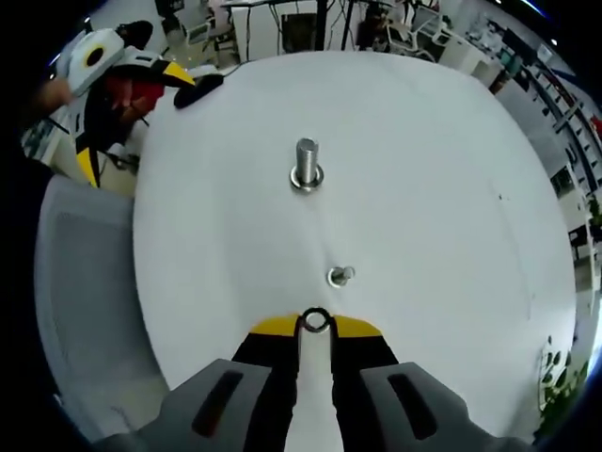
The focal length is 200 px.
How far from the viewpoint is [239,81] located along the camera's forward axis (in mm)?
292

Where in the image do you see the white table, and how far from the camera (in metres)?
(452, 187), 0.230 metres

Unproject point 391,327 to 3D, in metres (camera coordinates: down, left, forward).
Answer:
(0.100, -0.086, 0.177)

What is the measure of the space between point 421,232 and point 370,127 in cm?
16.5

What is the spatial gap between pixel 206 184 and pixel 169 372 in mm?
243

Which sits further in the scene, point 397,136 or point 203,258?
point 397,136

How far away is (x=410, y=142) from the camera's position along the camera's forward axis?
0.25 m

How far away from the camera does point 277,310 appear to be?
7.15 inches

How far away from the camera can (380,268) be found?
0.641ft

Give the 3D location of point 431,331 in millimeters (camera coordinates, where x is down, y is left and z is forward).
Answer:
(115, -140, 174)

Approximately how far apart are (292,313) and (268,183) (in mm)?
143

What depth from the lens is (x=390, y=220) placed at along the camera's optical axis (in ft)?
0.69

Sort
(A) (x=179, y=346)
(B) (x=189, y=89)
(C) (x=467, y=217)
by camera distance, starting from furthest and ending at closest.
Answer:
(B) (x=189, y=89) → (C) (x=467, y=217) → (A) (x=179, y=346)

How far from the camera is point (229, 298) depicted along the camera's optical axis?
18.3cm

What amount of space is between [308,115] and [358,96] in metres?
0.11

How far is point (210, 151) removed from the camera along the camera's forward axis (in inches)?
9.32

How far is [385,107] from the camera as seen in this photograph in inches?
10.77

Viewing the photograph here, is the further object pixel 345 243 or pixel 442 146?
pixel 442 146

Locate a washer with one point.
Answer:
(317, 312)
